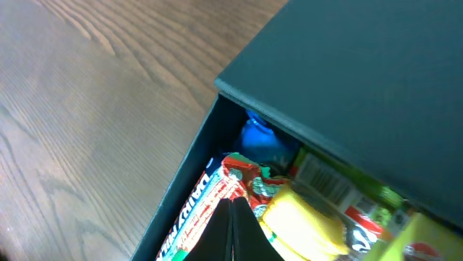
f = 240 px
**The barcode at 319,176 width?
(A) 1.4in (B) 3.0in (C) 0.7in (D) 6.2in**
(C) 0.7in

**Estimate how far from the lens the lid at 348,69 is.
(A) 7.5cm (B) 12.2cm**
(B) 12.2cm

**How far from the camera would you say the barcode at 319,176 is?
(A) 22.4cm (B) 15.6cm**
(B) 15.6cm

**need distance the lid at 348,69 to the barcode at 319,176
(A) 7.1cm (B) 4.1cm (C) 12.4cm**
(A) 7.1cm

